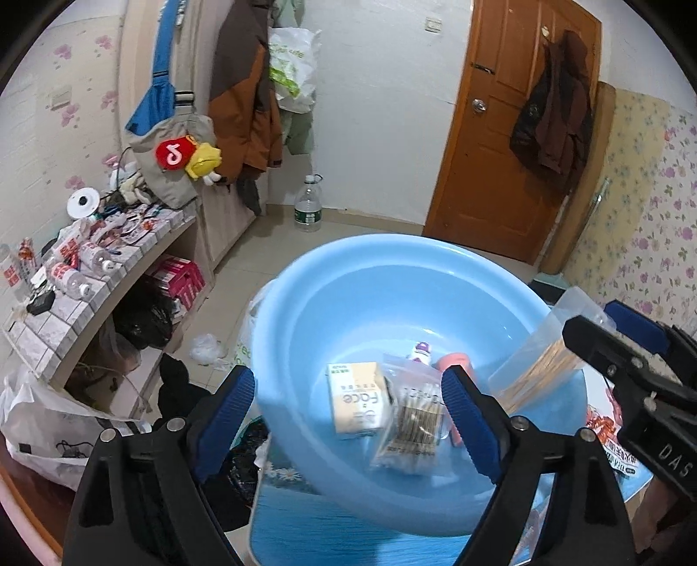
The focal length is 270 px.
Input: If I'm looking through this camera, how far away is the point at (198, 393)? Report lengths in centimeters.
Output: 69.5 cm
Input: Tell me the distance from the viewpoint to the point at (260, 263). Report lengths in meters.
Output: 1.278 m
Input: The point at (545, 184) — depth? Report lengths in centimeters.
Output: 124.8 cm
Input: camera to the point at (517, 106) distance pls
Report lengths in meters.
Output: 0.987 m
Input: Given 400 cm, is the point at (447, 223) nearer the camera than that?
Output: Yes
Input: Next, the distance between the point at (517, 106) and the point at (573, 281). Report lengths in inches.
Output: 44.5 in
